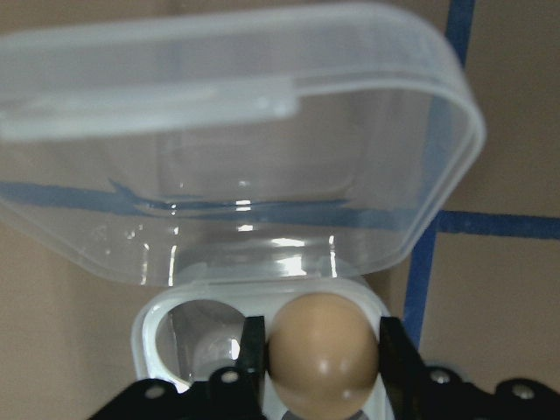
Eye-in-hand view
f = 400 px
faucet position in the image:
No faucet visible.
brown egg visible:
Yes.
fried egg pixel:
No fried egg in view.
